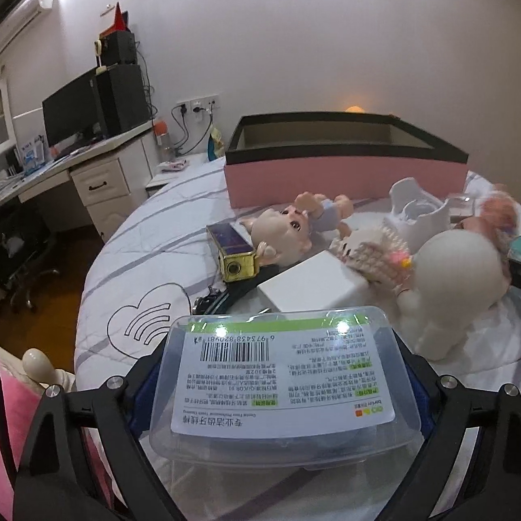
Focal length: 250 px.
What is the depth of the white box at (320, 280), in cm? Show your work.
Real size ≈ 5.4 cm
Edge pixels: (259, 285), (362, 277)
Apparent size = sqrt((362 - 259)^2 + (285 - 277)^2) = 103 px
Distance from the camera = focal length * real size / apparent size = 250 * 5.4 / 103 = 13.1 cm
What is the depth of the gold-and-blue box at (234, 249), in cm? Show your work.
Real size ≈ 2.0 cm
Edge pixels: (218, 255), (250, 245)
Apparent size = sqrt((250 - 218)^2 + (255 - 245)^2) = 34 px
Distance from the camera = focal length * real size / apparent size = 250 * 2.0 / 34 = 14.7 cm
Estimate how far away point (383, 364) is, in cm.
7.6
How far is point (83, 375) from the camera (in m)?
0.104
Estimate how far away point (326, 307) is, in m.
0.116
